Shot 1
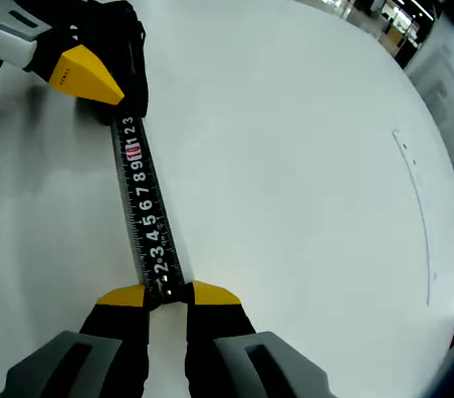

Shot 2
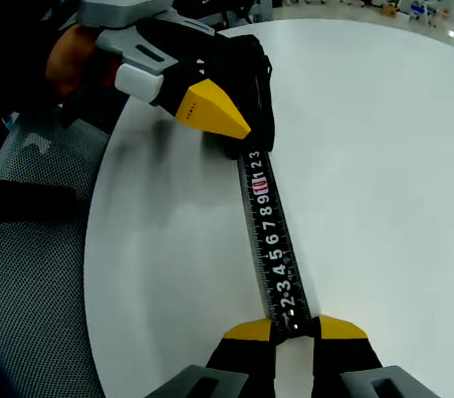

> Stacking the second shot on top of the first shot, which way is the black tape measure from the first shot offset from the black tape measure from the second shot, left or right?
left
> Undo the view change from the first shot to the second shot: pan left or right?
right
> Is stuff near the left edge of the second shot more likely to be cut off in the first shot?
yes
